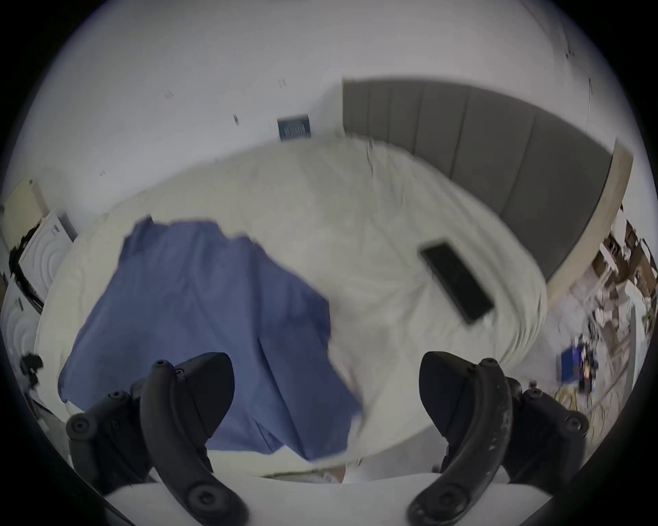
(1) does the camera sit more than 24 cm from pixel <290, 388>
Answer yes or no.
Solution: No
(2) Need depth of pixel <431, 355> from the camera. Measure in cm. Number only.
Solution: 8.3
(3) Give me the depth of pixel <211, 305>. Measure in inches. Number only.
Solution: 10.1
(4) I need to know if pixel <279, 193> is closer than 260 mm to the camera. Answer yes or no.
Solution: No
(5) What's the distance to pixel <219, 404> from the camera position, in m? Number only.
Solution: 0.065
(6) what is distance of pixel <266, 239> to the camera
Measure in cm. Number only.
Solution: 34.5
